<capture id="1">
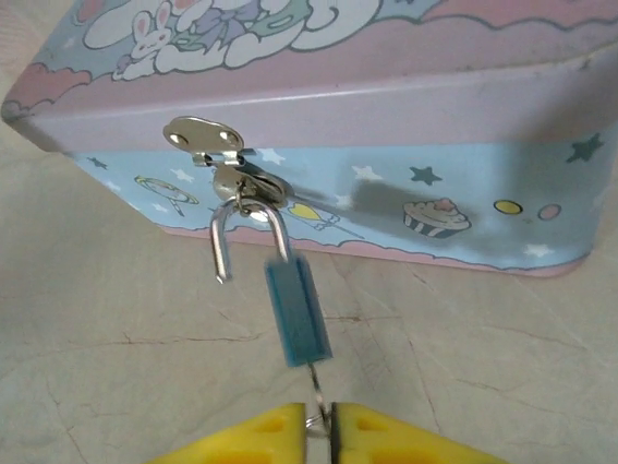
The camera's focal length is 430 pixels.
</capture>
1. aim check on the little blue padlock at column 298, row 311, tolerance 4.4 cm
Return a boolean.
true
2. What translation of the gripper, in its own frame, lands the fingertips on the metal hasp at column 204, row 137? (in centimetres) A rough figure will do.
3 to the left, 5 up, 4 forward
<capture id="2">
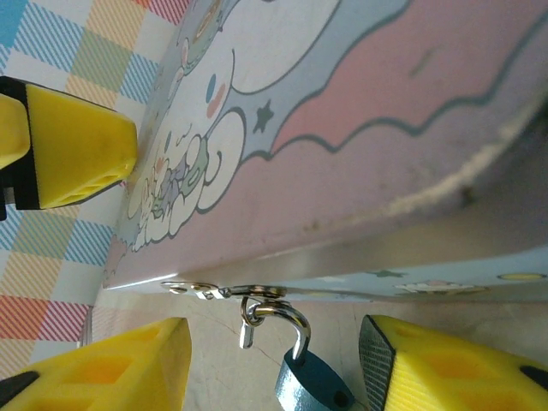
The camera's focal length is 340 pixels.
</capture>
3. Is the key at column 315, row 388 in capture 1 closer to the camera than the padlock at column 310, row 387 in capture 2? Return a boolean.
false
